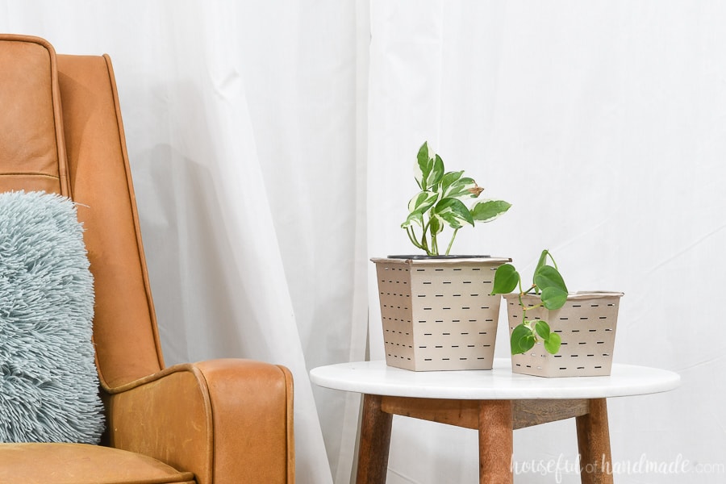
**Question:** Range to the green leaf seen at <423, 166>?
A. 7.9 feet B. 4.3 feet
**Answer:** B

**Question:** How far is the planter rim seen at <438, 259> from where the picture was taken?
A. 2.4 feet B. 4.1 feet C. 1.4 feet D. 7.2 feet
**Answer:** B

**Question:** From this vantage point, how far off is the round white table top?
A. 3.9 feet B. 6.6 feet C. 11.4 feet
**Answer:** A

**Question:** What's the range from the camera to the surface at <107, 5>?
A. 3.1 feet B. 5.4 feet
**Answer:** B

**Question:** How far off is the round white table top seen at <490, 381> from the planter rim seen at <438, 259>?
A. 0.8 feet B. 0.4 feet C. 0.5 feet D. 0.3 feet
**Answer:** C

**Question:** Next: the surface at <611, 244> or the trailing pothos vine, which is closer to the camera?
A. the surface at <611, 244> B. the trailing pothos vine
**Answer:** B

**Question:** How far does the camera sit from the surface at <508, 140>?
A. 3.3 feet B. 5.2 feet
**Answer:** B

